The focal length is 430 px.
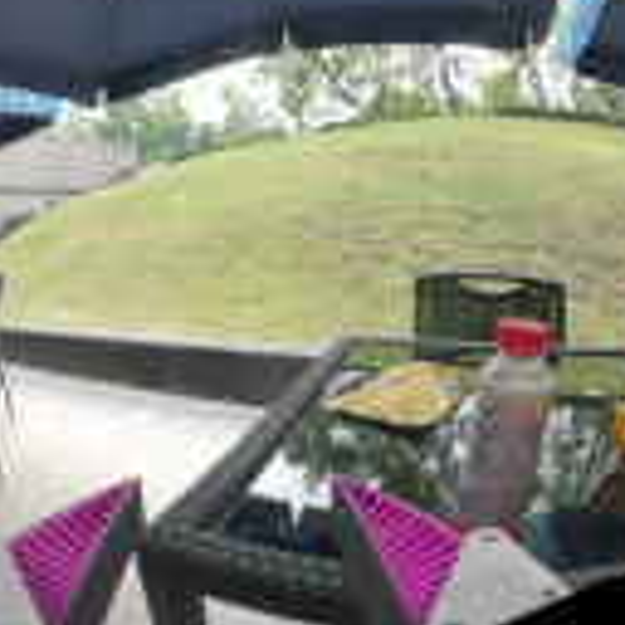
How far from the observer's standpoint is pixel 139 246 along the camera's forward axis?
4.672m

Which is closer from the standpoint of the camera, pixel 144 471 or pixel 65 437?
pixel 144 471

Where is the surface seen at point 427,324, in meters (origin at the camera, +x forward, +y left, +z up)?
(1.184, -0.328, -0.033)

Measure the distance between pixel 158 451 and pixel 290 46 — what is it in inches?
80.94

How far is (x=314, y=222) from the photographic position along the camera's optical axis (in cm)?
421.3

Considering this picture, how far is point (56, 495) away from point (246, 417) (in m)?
1.121

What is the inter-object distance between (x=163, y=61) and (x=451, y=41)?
5.141 ft

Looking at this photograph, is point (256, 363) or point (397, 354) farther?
point (256, 363)

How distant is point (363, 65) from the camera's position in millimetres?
4517

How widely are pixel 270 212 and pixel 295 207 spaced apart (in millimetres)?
271

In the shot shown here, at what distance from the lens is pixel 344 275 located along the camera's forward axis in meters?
3.589

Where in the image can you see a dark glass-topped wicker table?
(256, 515)

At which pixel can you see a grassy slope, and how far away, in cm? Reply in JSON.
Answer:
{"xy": [363, 222], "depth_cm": 404.5}

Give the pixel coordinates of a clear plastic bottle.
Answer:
(510,427)

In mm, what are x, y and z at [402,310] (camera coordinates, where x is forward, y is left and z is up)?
(3201, -692, 20)

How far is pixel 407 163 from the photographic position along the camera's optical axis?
4.618 m

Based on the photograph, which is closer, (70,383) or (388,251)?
(70,383)

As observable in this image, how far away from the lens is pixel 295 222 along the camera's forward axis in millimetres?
4288

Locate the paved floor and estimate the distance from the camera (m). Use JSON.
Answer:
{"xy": [46, 456], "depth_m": 1.633}

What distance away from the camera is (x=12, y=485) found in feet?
4.364

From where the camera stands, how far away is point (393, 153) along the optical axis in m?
4.803
